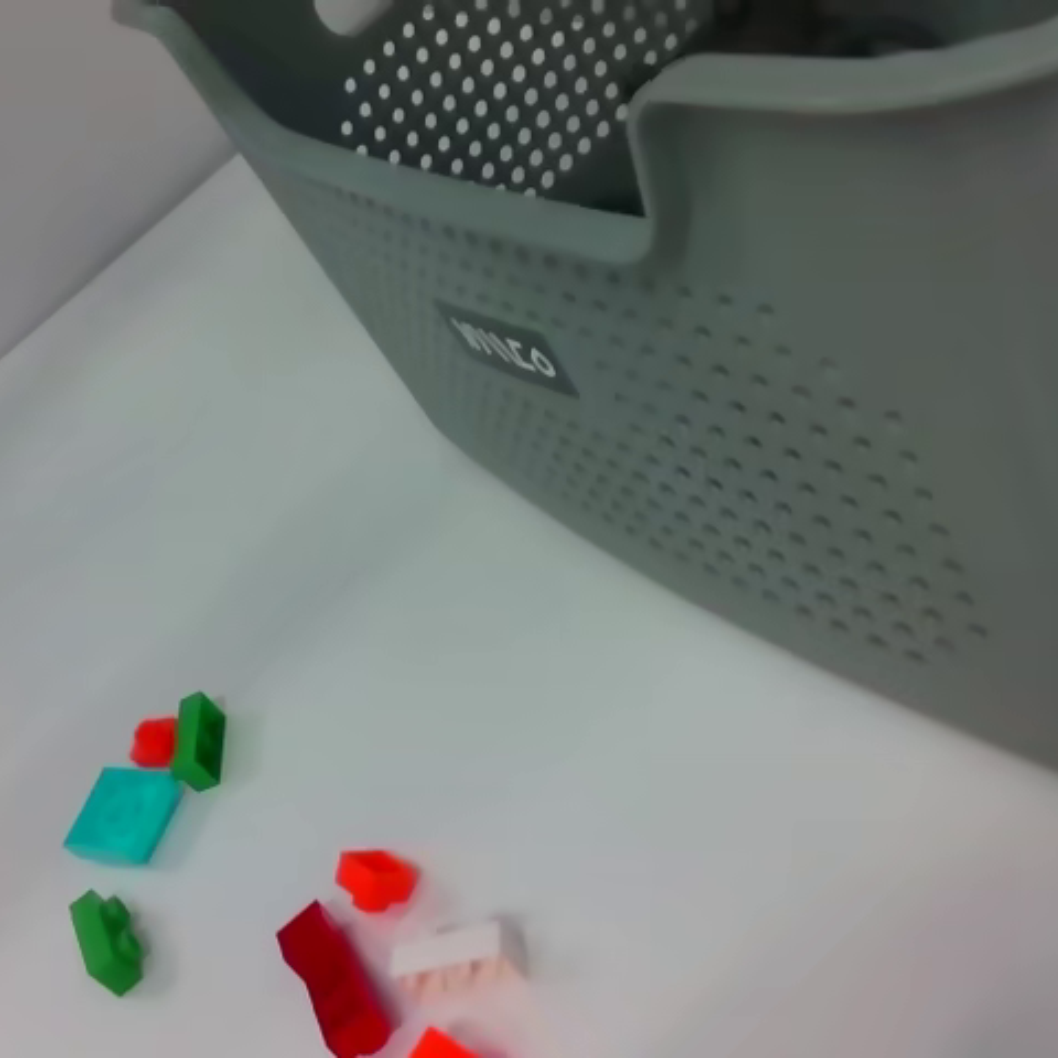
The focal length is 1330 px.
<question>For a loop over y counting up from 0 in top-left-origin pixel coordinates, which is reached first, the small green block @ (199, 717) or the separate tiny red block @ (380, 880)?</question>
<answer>The small green block</answer>
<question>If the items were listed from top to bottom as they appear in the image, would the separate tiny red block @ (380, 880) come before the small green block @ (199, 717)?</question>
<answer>No</answer>
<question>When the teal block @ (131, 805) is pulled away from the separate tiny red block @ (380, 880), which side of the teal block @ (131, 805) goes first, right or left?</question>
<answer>Left</answer>
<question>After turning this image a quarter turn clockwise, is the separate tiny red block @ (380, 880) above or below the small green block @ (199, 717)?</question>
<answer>Below</answer>
